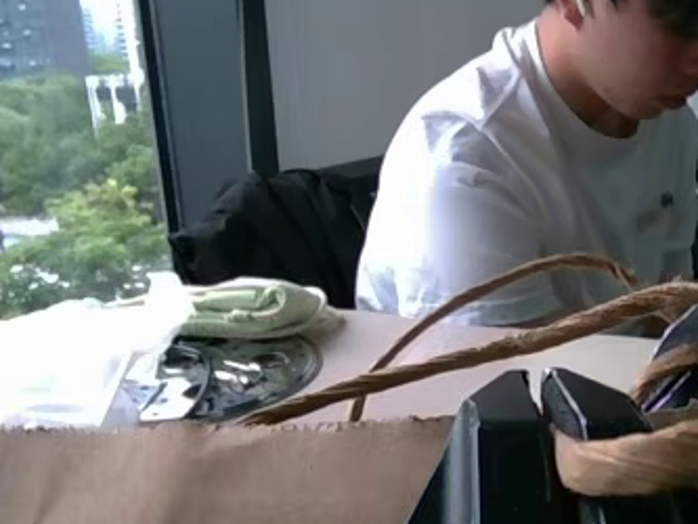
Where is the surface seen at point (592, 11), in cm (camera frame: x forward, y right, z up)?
(76.3, 22.4, 23.1)

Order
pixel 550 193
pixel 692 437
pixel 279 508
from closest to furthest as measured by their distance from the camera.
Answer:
pixel 692 437
pixel 279 508
pixel 550 193

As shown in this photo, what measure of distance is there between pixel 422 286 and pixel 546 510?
71.2 cm

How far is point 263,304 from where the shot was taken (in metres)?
0.61

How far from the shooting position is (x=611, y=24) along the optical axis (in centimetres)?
75.3

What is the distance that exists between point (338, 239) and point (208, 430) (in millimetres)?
783

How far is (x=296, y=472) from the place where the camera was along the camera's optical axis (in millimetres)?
108

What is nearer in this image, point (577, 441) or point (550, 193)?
point (577, 441)

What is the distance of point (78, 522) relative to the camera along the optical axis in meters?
0.11

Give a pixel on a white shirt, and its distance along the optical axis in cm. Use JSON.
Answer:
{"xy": [512, 187], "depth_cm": 80.8}

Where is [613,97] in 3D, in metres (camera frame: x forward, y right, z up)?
(0.801, 0.258, 0.162)

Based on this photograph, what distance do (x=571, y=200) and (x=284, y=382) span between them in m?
0.41

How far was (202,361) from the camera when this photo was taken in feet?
1.84

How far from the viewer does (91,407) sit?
0.48 meters

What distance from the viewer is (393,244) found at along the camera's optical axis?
0.81 meters

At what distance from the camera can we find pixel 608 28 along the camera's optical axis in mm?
757

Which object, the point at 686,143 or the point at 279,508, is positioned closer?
the point at 279,508

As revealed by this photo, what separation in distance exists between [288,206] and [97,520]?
2.623 feet
